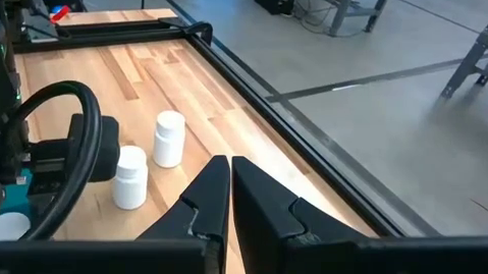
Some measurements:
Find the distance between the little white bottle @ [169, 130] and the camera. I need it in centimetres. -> 42.1 cm.
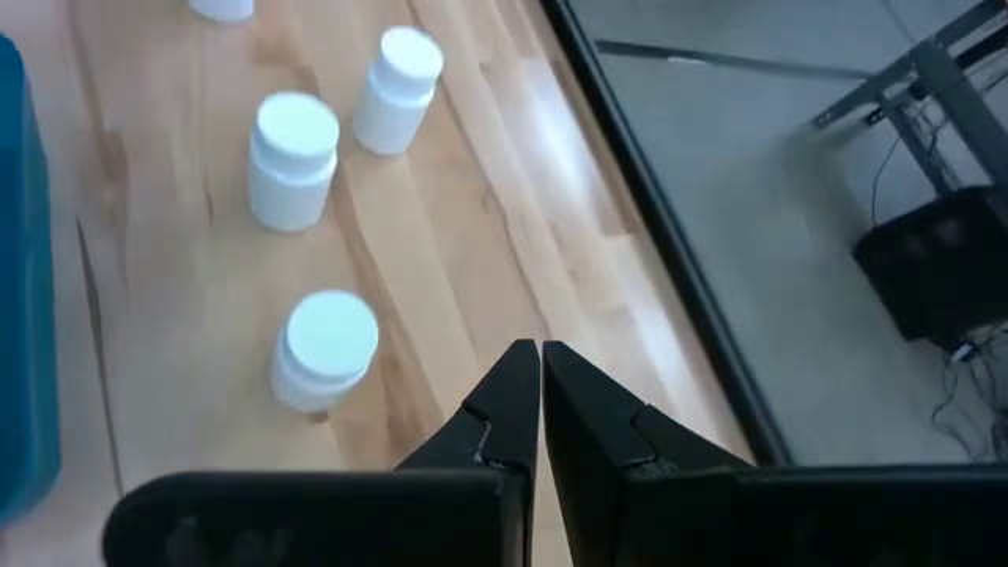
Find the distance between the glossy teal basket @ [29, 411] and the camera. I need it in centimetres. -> 17.1 cm.
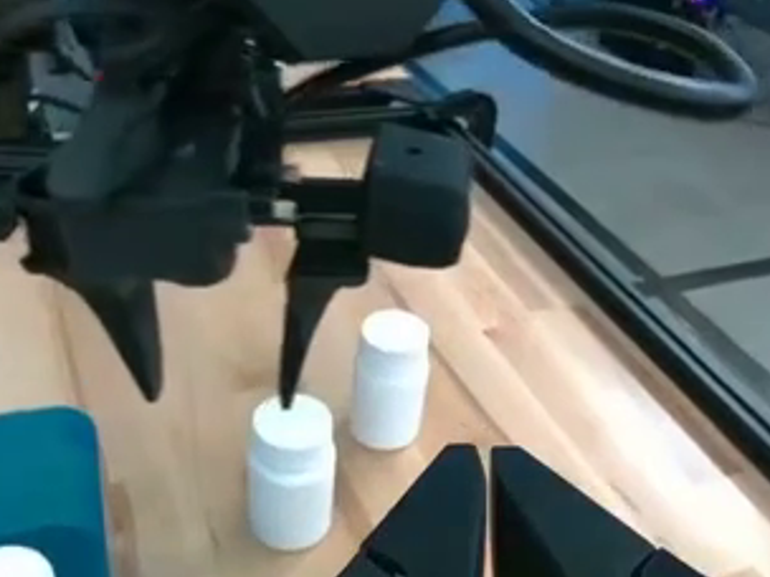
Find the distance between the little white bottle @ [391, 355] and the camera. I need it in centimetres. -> 41.7 cm.
